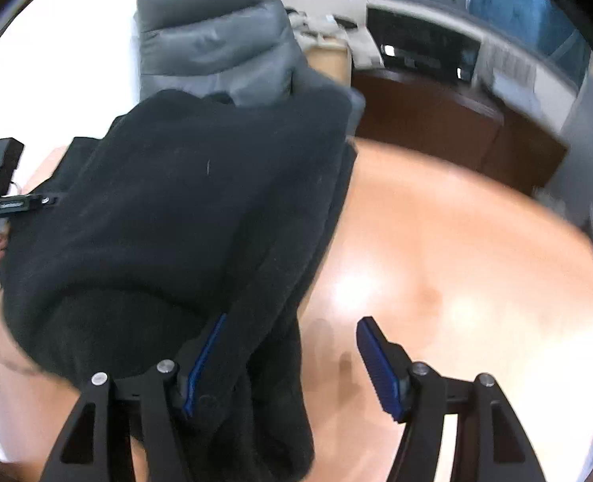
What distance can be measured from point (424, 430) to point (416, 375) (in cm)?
2.5

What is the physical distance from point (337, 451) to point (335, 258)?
0.13 m

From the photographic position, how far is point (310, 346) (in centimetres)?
14.2

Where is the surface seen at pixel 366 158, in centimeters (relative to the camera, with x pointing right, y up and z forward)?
(6.9, 8.3, 22.8)

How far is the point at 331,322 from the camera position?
149 mm

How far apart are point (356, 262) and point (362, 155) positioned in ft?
0.39

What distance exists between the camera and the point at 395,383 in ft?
0.22

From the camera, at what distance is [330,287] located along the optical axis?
0.16 metres

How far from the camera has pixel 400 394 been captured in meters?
0.06

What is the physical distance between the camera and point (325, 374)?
0.13m

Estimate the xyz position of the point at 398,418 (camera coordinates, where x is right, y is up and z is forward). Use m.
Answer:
(0.033, -0.056, 0.058)

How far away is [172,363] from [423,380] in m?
0.09

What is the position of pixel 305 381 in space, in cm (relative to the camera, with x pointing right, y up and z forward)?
(0.5, -8.5, 13.0)

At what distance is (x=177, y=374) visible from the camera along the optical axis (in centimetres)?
6.7

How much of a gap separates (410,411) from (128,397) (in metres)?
0.09

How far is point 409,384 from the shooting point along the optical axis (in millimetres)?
66

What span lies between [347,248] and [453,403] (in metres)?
0.13

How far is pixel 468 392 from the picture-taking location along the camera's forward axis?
0.188 feet
